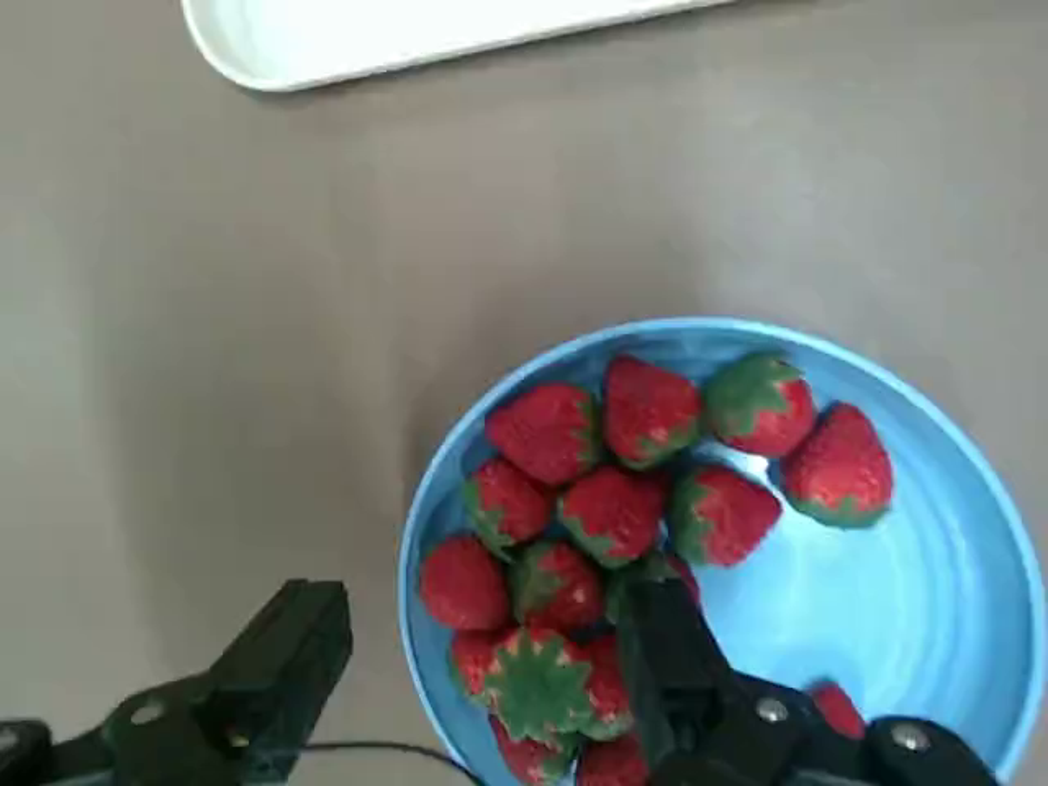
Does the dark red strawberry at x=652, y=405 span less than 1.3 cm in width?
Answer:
no
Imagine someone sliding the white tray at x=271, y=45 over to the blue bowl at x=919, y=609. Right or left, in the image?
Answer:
right
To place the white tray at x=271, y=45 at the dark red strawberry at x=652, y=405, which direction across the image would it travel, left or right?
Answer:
right
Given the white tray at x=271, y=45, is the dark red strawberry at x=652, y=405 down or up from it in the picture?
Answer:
down
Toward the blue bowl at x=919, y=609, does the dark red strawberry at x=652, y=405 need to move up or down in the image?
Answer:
down
